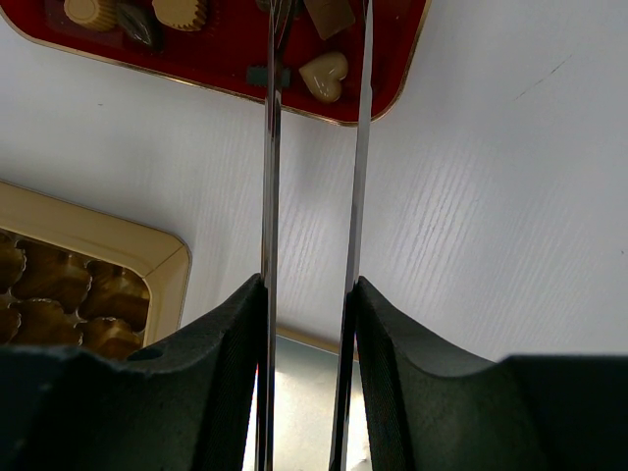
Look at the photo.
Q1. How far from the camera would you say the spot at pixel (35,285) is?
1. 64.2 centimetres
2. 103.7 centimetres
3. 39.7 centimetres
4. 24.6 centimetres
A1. 4

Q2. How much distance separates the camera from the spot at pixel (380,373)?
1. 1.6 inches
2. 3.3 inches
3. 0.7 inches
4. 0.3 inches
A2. 2

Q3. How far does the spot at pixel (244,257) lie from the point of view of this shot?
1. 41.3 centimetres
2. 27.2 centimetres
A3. 2

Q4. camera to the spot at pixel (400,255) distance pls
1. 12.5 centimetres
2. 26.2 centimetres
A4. 2

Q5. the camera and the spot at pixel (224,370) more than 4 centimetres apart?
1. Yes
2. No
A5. 1

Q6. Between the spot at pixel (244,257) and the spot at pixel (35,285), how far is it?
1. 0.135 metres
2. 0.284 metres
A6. 1

